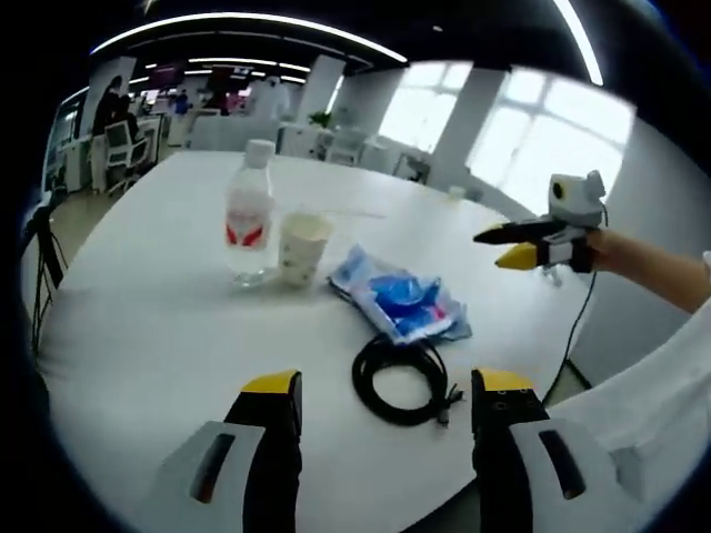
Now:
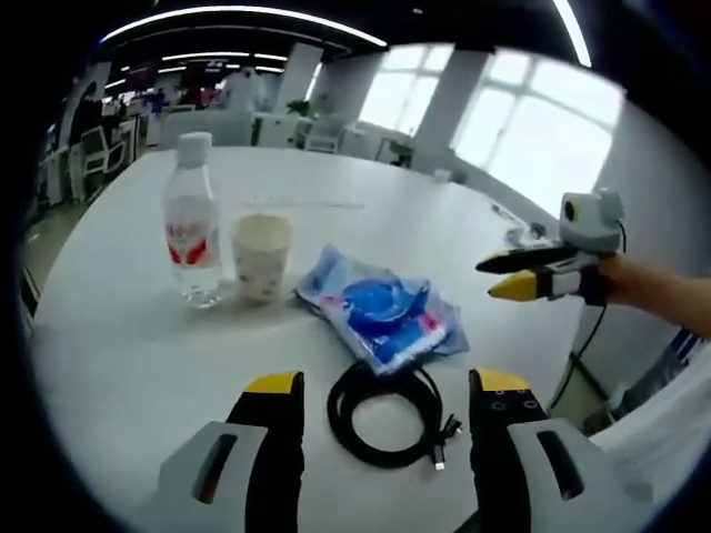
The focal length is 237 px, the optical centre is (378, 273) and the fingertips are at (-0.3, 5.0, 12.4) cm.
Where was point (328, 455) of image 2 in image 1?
[350, 409]
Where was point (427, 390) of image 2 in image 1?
[435, 366]
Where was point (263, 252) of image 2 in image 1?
[310, 241]
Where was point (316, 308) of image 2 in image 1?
[345, 294]
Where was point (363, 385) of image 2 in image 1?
[383, 355]
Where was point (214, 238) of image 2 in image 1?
[269, 227]
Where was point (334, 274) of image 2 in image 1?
[360, 270]
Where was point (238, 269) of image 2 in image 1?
[283, 256]
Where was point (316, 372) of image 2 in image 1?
[343, 343]
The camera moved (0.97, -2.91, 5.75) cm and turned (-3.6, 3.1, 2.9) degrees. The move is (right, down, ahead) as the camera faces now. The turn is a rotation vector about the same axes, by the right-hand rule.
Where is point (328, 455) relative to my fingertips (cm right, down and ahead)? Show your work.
Match in image 1: (350, 409)
Lens distortion: too large to triangulate
Estimated depth ≈ 14.7 cm
Right of the camera ≈ -4.1 cm
Down from the camera ≈ 14.8 cm
From the fingertips = (right, down, depth) - fingertips = (-4.1, 14.8, 14.7) - (-0.3, 5.0, 12.4) = (-3.8, 9.8, 2.3) cm
Would the fingertips close on that exact spot? no
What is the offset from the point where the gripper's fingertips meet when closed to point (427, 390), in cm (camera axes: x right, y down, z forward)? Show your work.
Match in image 1: (435, 366)
Lens distortion: too large to triangulate
Estimated depth ≈ 21.7 cm
Right of the camera ≈ 5.0 cm
Down from the camera ≈ 11.9 cm
From the fingertips = (right, down, depth) - fingertips = (5.0, 11.9, 21.7) - (-0.3, 5.0, 12.4) = (5.3, 6.9, 9.3) cm
Would the fingertips close on that exact spot? no
